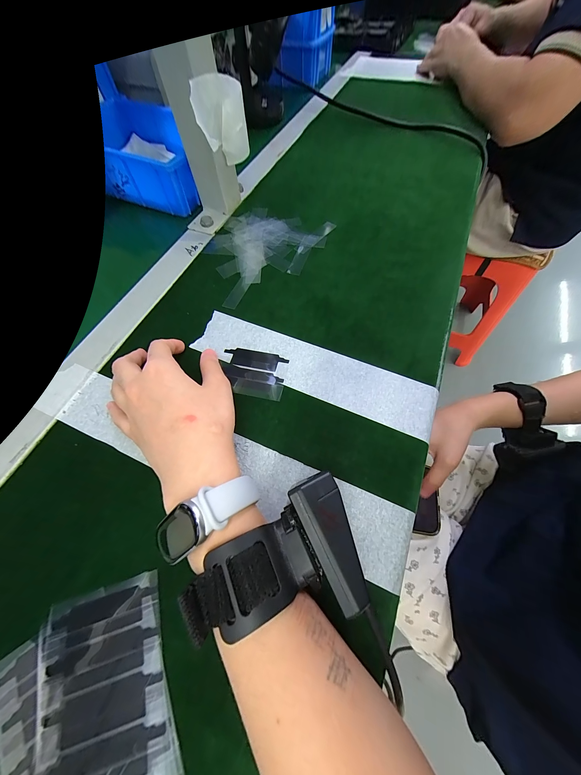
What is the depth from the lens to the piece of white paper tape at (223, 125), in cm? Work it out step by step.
Edge pixels: (215, 72), (228, 166)
Physical size parallel to the image plane ≈ 10.1 cm
Size in the image = √((228 - 215)² + (166 - 72)²) = 95 px
Focal length ≈ 250 px
Depth = focal length · physical size / size in the image = 250 · 10.1 / 95 = 26.6 cm
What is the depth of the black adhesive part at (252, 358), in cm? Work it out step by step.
Edge pixels: (224, 352), (287, 363)
Physical size parallel to the image plane ≈ 6.2 cm
Size in the image = √((287 - 224)² + (363 - 352)²) = 64 px
Depth = focal length · physical size / size in the image = 250 · 6.2 / 64 = 24.2 cm
